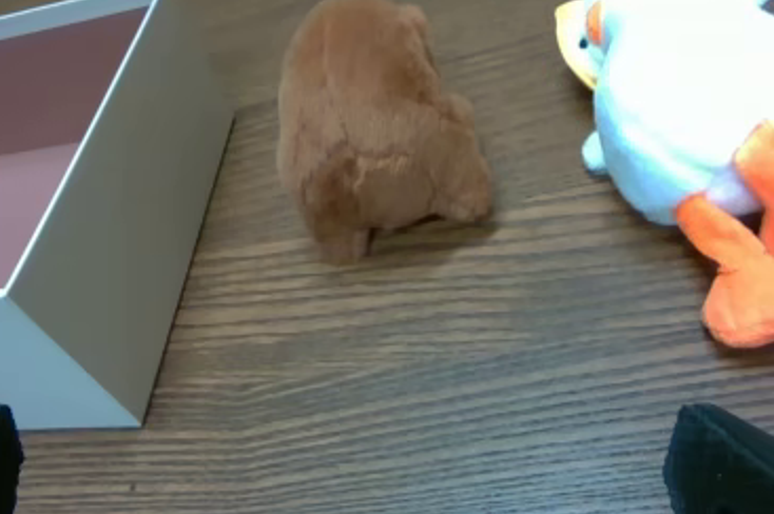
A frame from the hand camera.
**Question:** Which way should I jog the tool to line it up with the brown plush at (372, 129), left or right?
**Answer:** Right.

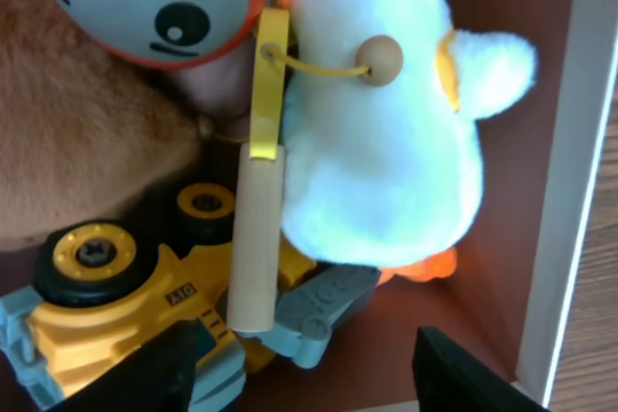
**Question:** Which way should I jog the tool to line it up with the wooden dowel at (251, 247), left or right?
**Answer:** Left.

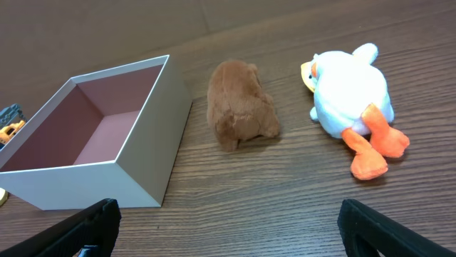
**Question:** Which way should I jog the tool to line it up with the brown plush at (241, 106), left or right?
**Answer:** Right.

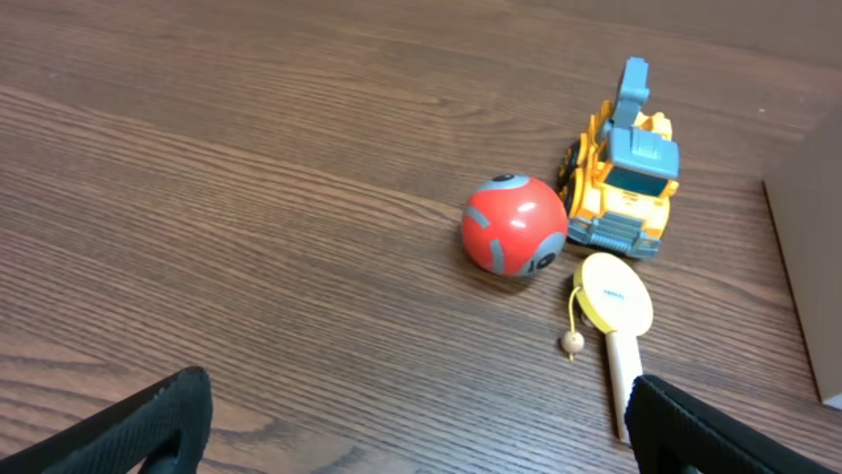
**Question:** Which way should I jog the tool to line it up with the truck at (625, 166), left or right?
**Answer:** Right.

